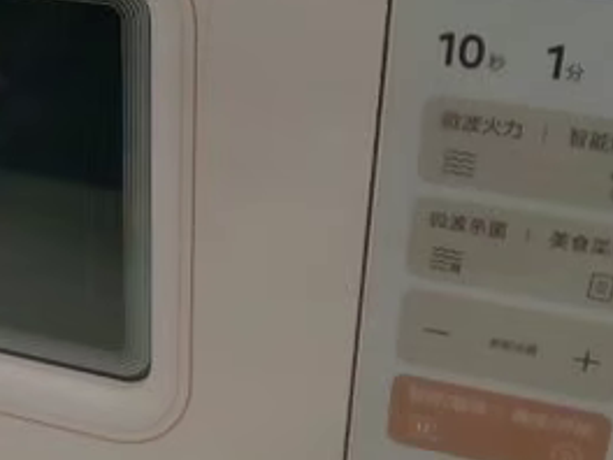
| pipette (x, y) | Pipette not found |
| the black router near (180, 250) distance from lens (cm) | Not in this picture |
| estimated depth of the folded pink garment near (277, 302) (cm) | Folded pink garment not found |
| control panel position in the image | (549, 168) |
| orange rectangular button position in the image | (500, 433) |
